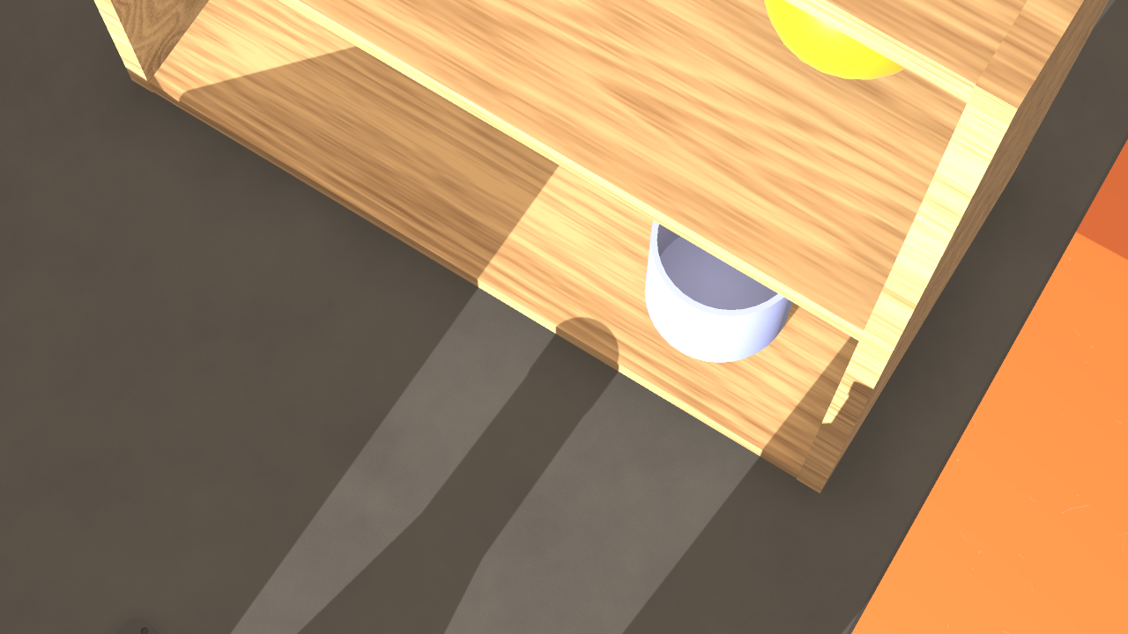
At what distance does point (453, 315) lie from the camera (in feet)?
3.715

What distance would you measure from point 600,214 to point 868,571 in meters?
0.226

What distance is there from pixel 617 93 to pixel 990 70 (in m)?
0.282

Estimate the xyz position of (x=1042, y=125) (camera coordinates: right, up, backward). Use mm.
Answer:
(252, 101, -1163)

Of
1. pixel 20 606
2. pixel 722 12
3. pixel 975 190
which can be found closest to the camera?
pixel 975 190

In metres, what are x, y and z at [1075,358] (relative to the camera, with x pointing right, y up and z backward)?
(0.481, -0.039, -2.072)

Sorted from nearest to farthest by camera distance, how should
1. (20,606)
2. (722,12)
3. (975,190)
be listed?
(975,190) < (722,12) < (20,606)

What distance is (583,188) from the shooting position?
44.80 inches

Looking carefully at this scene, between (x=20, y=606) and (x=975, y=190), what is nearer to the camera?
(x=975, y=190)

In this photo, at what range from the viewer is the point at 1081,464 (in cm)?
204.2

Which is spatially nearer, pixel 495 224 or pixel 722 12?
pixel 722 12

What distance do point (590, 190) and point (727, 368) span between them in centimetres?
11.8

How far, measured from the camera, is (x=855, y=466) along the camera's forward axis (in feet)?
3.638

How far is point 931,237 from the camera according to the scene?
73.9 centimetres

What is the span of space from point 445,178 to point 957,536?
1016mm

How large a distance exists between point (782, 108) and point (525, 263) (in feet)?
0.879

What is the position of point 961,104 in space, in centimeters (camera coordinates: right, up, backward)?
(16.0, 8.6, -88.8)

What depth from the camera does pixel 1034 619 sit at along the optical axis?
2000 mm

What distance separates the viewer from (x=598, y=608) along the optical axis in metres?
1.088

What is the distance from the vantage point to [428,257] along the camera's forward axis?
114.1cm

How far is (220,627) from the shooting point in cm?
108.5

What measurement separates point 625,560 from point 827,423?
0.154 meters

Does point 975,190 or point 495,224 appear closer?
point 975,190
